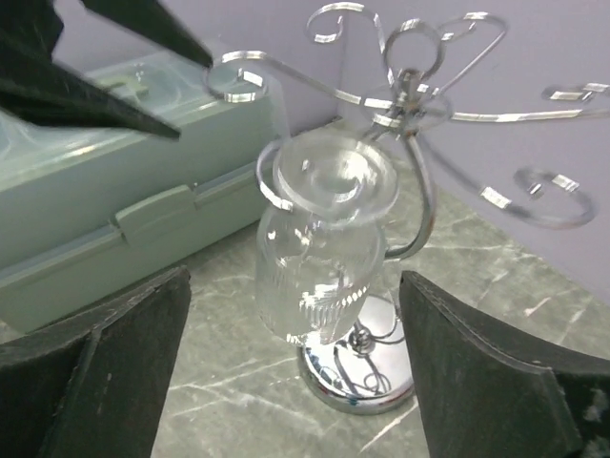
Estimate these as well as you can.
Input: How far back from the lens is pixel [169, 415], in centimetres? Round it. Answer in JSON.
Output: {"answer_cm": 44}
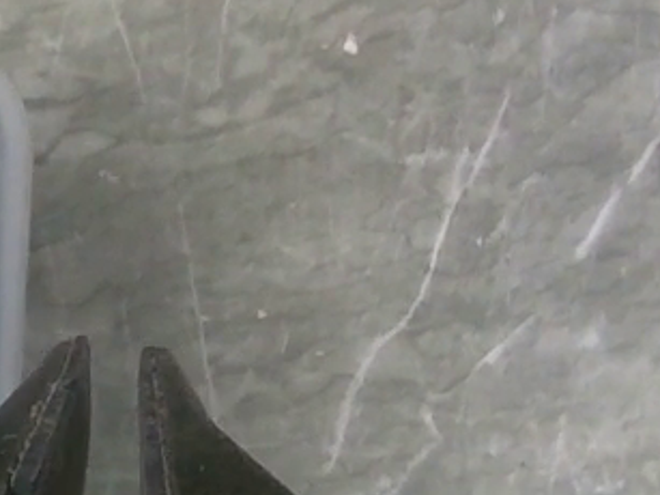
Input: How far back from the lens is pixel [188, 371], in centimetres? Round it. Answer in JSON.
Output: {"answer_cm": 29}
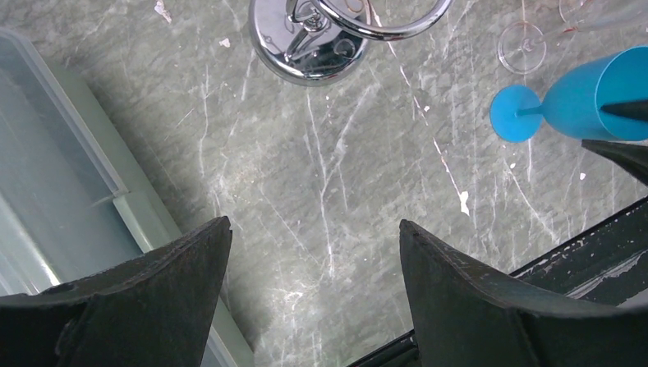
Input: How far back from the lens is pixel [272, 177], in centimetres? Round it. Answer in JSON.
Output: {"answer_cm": 44}
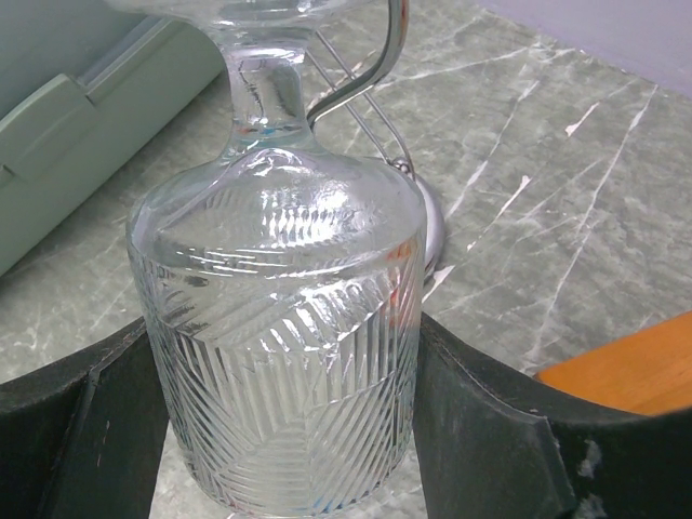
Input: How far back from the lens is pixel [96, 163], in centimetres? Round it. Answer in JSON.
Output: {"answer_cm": 45}
